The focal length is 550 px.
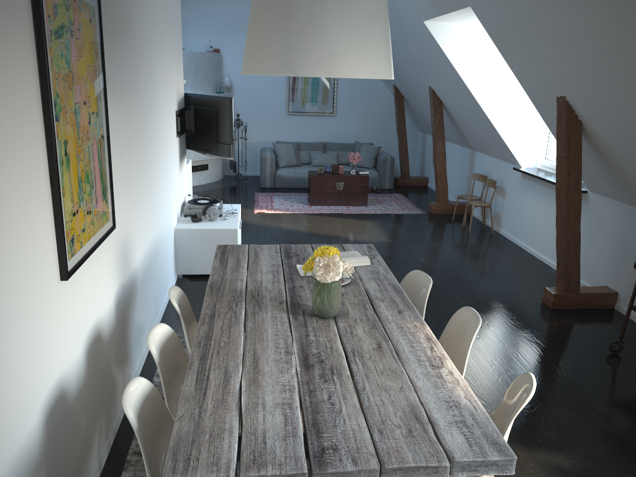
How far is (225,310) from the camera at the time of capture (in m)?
2.83

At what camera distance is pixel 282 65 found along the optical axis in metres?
2.22

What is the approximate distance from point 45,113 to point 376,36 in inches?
52.1

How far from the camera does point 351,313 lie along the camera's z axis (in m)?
2.85

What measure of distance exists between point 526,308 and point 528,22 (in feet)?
7.98

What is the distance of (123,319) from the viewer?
3282 mm

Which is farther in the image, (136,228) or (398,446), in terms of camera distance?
(136,228)

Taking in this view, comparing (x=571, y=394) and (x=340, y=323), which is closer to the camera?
(x=340, y=323)

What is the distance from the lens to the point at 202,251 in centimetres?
538

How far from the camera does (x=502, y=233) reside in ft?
24.2

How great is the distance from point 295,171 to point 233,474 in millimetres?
8464

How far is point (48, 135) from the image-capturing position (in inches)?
81.5

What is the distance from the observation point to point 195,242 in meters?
5.35

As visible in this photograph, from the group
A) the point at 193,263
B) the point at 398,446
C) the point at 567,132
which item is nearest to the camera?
the point at 398,446

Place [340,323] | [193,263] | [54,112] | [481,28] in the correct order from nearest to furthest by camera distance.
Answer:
1. [54,112]
2. [340,323]
3. [193,263]
4. [481,28]

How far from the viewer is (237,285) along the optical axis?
3.18 metres

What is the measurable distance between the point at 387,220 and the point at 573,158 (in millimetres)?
3539

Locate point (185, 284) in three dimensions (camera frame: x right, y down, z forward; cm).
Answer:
(-127, 44, 528)

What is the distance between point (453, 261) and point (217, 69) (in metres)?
6.13

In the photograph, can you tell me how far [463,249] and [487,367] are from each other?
288cm

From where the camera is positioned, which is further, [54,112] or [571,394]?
[571,394]

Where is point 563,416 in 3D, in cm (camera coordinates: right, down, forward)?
(150, 109, 338)

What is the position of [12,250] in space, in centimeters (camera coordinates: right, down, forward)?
(-100, 4, 179)
